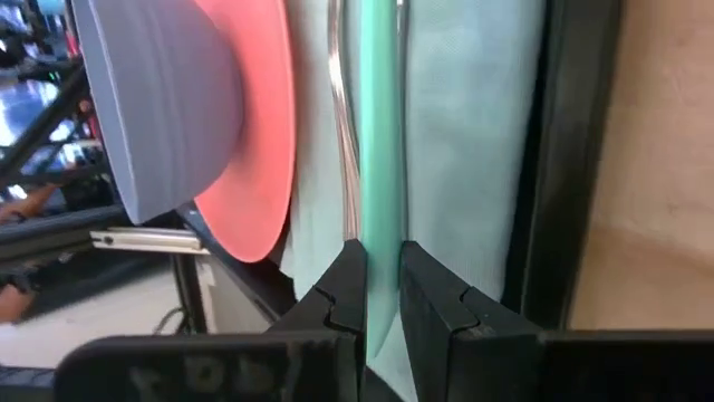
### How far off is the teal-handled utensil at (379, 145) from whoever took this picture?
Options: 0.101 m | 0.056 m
0.101 m

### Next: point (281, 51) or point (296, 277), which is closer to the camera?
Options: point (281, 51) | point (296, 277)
point (281, 51)

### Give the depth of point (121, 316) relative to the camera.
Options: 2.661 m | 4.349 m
2.661 m

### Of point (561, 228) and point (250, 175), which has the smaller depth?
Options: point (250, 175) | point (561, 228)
point (561, 228)

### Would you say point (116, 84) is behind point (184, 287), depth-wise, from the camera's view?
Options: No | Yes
No

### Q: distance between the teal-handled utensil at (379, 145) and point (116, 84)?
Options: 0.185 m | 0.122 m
0.122 m

